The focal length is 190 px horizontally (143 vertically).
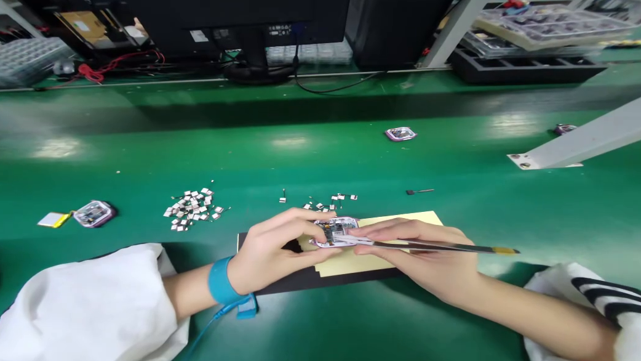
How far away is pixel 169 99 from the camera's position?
55.4cm

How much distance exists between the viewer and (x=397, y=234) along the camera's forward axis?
160 mm

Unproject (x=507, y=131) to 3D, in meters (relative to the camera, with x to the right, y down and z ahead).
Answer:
(0.365, -0.129, 0.412)

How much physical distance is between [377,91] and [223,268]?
54.7cm

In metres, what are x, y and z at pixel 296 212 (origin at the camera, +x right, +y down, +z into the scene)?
(-0.024, 0.041, 0.186)

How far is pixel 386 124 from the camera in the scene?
0.438 metres

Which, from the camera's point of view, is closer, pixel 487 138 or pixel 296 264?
pixel 296 264

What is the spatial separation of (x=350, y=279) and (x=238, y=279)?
126 millimetres

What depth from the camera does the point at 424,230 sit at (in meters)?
0.156

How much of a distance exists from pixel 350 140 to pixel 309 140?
0.081 m

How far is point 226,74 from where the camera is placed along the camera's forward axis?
1.619ft

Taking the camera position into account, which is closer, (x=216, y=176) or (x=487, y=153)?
(x=216, y=176)

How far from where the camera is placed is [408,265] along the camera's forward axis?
171mm

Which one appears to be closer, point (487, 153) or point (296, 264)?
point (296, 264)

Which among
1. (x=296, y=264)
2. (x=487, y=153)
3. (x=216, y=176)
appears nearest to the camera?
(x=296, y=264)

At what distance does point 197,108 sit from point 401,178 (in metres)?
0.645

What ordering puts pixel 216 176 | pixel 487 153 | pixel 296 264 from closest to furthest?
pixel 296 264 < pixel 216 176 < pixel 487 153

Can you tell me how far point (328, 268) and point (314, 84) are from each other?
59.9 cm

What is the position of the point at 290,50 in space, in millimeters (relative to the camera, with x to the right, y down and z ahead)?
(-83, -473, 494)

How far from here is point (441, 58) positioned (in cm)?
51.1

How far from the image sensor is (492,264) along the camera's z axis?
256 millimetres

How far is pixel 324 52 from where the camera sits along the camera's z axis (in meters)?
0.502

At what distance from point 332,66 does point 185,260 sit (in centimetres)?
68.4
